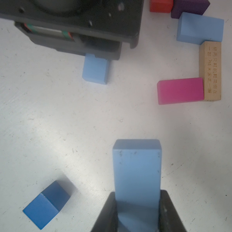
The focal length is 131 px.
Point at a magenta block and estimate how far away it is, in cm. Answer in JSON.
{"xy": [180, 91], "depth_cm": 16.7}
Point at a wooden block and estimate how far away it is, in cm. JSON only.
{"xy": [209, 60], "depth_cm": 17.3}
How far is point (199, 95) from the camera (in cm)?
16.9
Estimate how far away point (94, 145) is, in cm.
17.7
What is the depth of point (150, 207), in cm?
7.8
